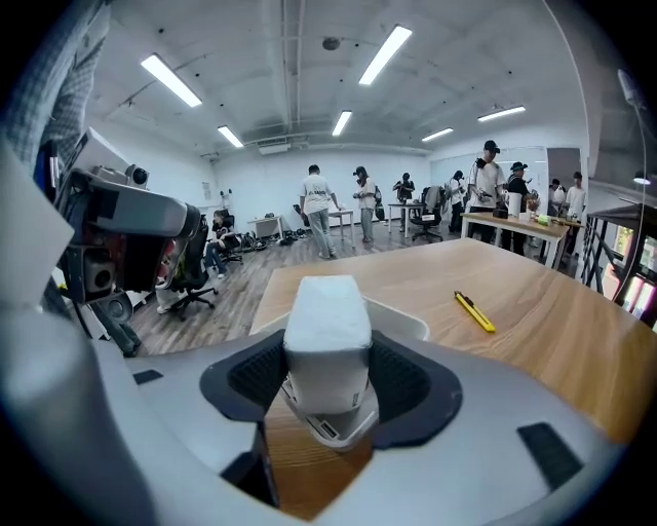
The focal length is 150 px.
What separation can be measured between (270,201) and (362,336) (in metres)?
5.475

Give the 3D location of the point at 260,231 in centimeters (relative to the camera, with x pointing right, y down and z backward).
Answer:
(-224.8, -94.5, -483.1)

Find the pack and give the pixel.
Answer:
(326, 318)

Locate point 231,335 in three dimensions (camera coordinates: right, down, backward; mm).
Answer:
(-868, 669, -1184)

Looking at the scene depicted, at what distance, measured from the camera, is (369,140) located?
436.3 cm

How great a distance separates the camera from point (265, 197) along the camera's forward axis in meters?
4.746

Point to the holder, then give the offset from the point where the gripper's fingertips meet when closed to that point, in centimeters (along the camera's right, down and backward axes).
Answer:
[404,318], offset (9.3, 1.4, -5.5)

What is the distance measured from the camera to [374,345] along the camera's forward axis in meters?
0.079

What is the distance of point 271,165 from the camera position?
4.510m

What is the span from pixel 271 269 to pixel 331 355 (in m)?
2.645

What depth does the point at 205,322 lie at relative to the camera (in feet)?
4.421

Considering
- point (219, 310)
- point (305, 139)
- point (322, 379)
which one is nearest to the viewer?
point (322, 379)

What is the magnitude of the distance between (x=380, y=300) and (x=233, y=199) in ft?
19.121

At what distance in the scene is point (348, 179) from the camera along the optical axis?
4869 millimetres

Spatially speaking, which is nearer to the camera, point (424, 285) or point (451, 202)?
point (424, 285)

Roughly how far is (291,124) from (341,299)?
17.111 ft

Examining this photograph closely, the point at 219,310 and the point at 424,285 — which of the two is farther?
the point at 219,310

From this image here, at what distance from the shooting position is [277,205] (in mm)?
4868

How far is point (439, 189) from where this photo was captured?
2.730 m
